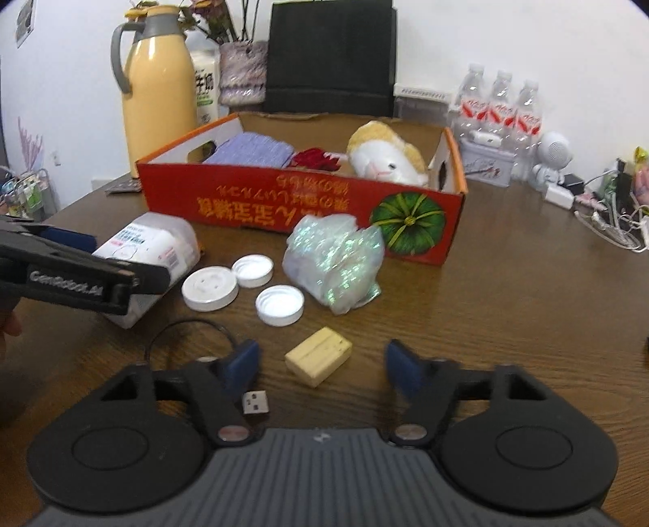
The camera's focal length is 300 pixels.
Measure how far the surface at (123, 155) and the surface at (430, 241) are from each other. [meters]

1.123

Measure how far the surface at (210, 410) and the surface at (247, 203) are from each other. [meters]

0.221

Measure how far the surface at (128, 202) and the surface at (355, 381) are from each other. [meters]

0.390

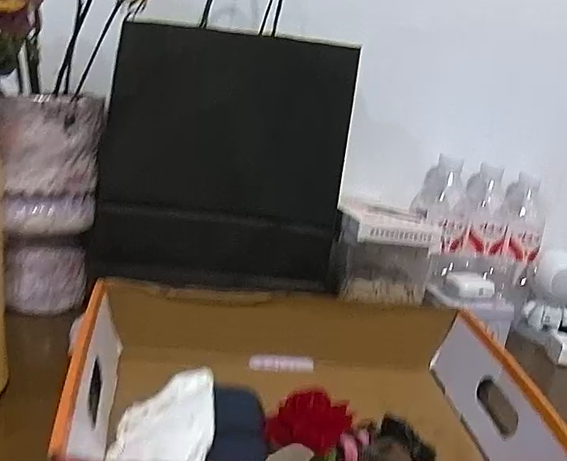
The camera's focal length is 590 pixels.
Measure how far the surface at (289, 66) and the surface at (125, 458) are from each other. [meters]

0.415

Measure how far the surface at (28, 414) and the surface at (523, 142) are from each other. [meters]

0.694

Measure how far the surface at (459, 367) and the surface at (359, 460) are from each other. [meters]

0.159

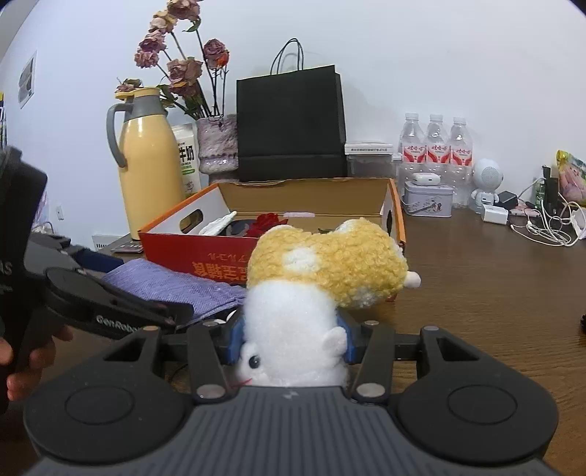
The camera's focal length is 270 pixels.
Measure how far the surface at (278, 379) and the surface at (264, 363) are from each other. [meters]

0.009

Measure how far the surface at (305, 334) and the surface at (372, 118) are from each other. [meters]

0.639

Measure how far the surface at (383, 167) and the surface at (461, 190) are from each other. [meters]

0.231

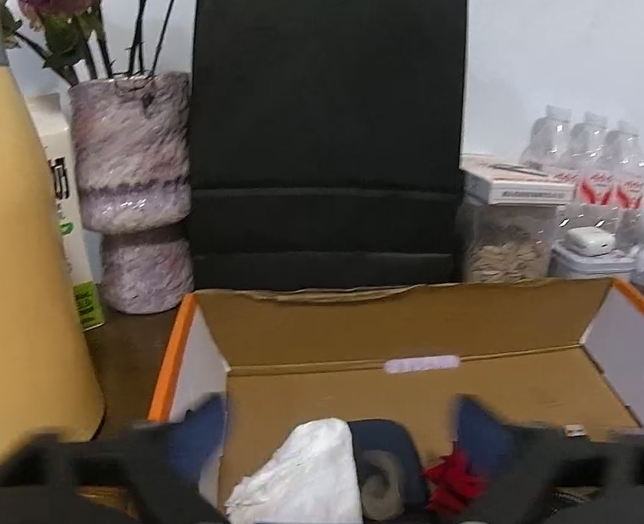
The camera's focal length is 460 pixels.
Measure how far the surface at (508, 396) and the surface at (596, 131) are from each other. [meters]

0.397

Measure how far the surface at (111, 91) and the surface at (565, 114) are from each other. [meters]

0.495

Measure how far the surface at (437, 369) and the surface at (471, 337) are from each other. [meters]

0.035

